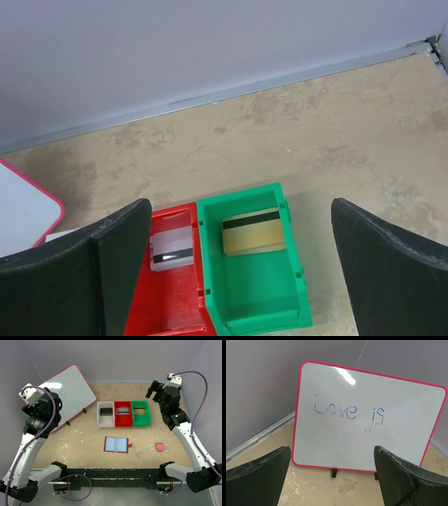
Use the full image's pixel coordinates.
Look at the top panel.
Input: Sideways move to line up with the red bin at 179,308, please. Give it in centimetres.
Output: 9.2 cm left
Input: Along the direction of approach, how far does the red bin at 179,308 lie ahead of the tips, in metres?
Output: 0.041 m
